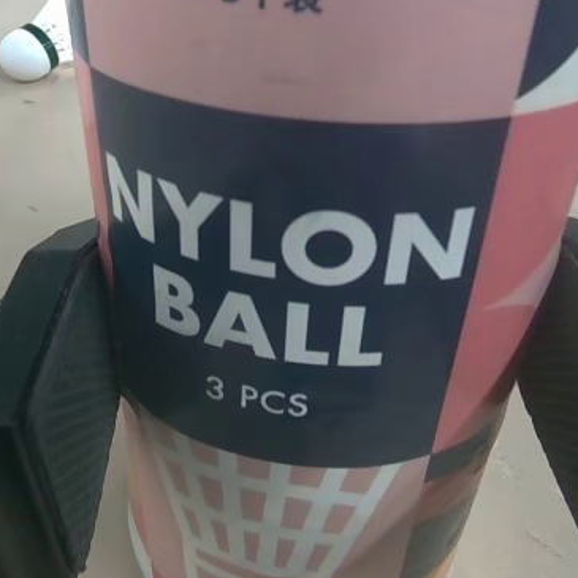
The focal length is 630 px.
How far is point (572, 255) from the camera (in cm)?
7.3
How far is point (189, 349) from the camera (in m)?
0.07
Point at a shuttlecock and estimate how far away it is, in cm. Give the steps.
Position in the image: (38, 46)
Edge pixels: (28, 24), (64, 62)
Size in the image = sqrt((64 - 28)^2 + (62 - 24)^2) = 52 px
Physical size: about 2.4 cm
Distance = focal length * physical size / size in the image = 630 * 2.4 / 52 = 29.1 cm
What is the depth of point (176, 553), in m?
0.09
